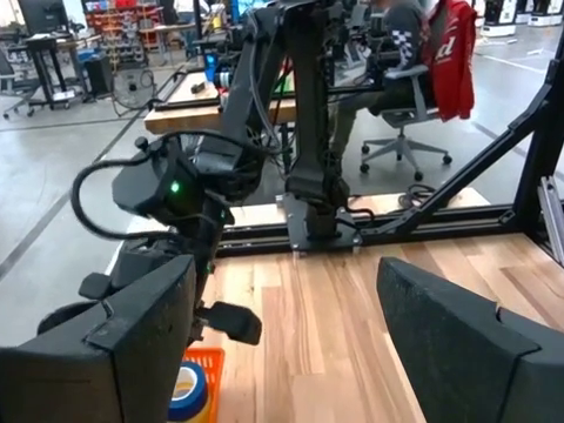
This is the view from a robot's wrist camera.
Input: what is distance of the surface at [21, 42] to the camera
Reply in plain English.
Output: The range from the camera to the surface at [21, 42] is 4493 millimeters.
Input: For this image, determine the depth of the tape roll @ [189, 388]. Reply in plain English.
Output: The tape roll @ [189, 388] sits 401 millimeters from the camera.
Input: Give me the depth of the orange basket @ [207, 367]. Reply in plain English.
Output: The depth of the orange basket @ [207, 367] is 447 millimeters.
